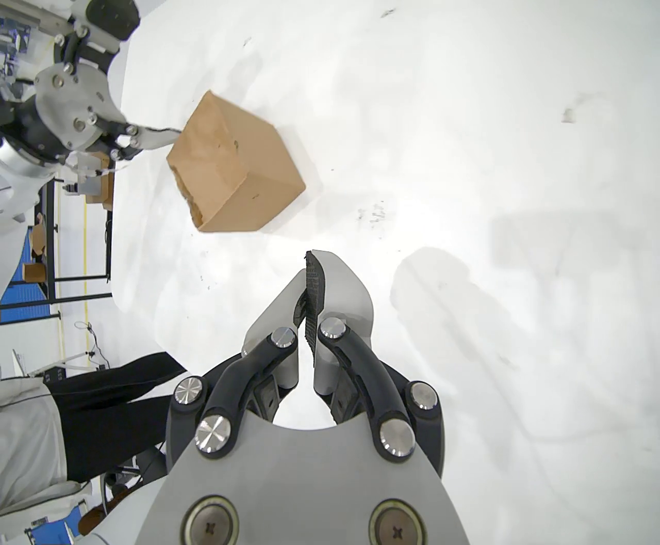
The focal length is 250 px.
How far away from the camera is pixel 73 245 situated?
89.17 inches

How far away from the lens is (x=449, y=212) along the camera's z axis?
0.583 ft

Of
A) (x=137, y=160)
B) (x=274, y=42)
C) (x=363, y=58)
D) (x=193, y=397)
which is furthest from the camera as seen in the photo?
(x=137, y=160)

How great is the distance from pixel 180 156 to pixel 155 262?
0.271 metres

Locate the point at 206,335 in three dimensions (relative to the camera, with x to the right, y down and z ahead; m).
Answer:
(-0.162, 0.102, 0.355)

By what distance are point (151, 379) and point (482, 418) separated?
130.7cm

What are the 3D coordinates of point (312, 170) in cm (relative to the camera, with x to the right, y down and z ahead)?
(-0.7, -9.1, 24.1)

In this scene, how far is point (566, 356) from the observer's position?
0.469ft

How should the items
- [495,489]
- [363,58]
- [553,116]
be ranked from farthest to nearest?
[363,58] > [495,489] > [553,116]

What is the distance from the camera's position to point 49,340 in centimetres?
246.2

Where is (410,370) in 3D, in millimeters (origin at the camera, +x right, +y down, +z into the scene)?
(75, 87, 200)

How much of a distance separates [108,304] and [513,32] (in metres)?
2.610

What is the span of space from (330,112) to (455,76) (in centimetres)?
10.6

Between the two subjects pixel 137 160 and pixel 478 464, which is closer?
pixel 478 464

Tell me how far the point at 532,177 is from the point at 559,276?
65mm

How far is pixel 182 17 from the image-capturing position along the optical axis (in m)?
0.352

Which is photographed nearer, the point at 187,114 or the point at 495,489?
the point at 495,489

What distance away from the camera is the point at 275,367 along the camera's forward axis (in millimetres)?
78

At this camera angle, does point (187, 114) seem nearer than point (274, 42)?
No

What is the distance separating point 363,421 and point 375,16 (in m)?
0.288

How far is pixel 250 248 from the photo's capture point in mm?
295

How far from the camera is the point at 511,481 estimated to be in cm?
16.1

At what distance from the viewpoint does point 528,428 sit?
0.509 feet
